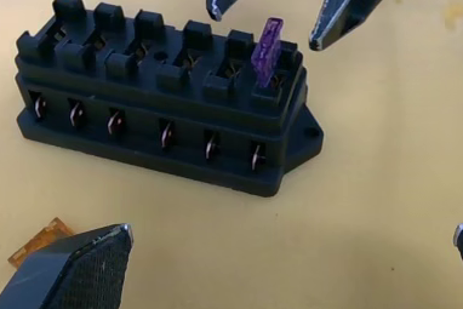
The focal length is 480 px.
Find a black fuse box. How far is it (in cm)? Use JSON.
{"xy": [161, 95], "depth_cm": 15.5}
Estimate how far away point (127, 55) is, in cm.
16.2
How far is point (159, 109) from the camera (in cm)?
16.0
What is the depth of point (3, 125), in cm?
17.8
